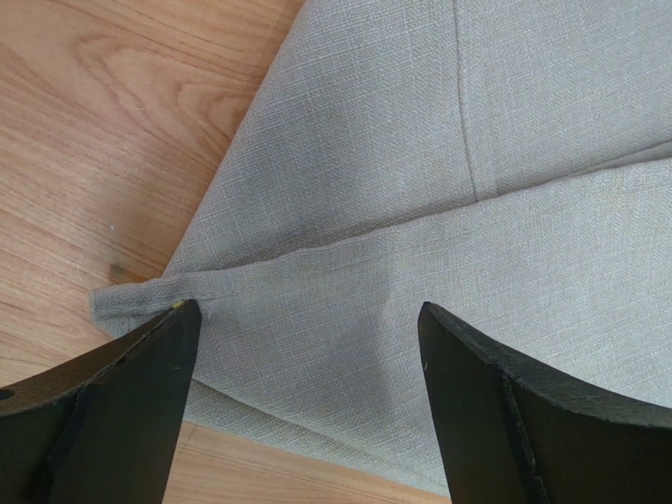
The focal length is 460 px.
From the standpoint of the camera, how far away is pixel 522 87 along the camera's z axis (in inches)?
6.89

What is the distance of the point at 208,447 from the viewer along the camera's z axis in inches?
6.62

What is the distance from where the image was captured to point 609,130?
0.192 meters

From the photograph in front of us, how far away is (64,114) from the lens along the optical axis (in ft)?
0.440

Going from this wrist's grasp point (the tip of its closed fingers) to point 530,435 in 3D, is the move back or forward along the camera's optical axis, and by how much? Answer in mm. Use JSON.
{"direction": "back", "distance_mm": 73}

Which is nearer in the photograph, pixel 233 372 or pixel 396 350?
pixel 233 372

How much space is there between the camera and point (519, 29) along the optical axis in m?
0.171

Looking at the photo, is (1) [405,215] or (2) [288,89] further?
(1) [405,215]

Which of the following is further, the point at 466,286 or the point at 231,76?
the point at 466,286

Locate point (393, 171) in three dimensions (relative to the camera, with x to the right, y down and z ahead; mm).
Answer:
(20, -28, 160)

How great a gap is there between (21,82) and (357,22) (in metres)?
0.103

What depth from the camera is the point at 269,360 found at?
0.153 meters

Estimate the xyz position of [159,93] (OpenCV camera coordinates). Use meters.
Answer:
(-0.056, -0.050, 0.141)

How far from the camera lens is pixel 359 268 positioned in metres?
0.161

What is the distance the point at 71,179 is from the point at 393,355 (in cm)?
12.6

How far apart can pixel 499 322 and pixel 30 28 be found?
0.624 ft

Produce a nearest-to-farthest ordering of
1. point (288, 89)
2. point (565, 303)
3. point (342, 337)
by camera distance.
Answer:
point (288, 89)
point (342, 337)
point (565, 303)

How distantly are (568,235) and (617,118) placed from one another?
52mm

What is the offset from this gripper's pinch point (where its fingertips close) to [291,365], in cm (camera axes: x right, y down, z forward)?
(-0.6, 1.9, 0.6)

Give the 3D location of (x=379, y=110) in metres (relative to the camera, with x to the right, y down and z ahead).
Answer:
(0.014, -0.047, 0.153)

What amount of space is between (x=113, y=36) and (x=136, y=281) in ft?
0.253

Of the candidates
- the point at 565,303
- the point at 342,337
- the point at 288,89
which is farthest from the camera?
the point at 565,303

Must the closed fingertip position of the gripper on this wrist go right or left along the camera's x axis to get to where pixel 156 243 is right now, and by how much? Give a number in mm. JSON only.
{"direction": "left", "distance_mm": 51}

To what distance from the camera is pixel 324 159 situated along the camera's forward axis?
150mm

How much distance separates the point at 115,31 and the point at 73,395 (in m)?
0.113

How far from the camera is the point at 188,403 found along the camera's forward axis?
149 mm

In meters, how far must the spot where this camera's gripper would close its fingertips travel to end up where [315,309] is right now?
0.009
